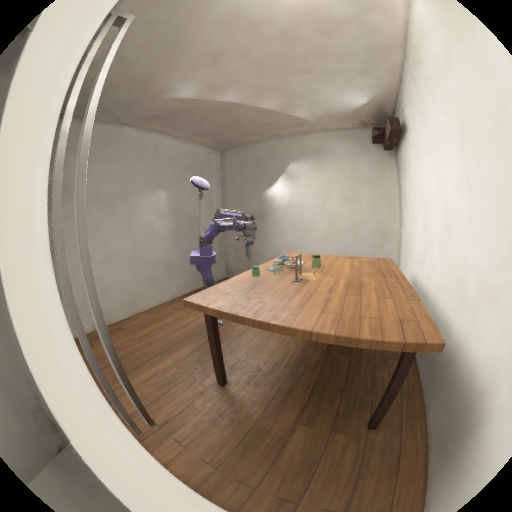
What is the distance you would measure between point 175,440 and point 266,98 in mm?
3412

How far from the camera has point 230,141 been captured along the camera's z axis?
335.8 centimetres

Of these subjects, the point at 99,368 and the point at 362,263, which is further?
the point at 362,263

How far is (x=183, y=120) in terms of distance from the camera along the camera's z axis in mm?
2294

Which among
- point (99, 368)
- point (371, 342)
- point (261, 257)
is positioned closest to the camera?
point (99, 368)

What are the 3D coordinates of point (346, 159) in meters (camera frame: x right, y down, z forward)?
(1.496, -1.595, 2.732)

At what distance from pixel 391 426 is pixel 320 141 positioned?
377.9 centimetres

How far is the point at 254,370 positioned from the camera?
1485 mm

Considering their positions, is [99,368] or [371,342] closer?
[99,368]

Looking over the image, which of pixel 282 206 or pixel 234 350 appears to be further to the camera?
pixel 282 206

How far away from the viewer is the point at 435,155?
37.72 inches

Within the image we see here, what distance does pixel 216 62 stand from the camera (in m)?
1.191

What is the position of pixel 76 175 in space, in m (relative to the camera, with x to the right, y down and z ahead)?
(-0.538, -0.241, 0.375)

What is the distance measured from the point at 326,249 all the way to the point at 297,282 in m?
2.050

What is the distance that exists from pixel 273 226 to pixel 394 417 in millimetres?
3362

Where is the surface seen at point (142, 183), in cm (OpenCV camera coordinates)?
(-170.4, -108.8, 246.3)

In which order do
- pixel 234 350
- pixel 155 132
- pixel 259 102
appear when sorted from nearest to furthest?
pixel 234 350 → pixel 259 102 → pixel 155 132

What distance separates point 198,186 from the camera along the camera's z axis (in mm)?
2006

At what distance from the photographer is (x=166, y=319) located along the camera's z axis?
239.6 cm

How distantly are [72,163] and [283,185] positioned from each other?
337.0cm

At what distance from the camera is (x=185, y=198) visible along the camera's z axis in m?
3.247

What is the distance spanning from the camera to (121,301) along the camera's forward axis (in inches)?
89.83

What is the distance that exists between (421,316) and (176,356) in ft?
6.501
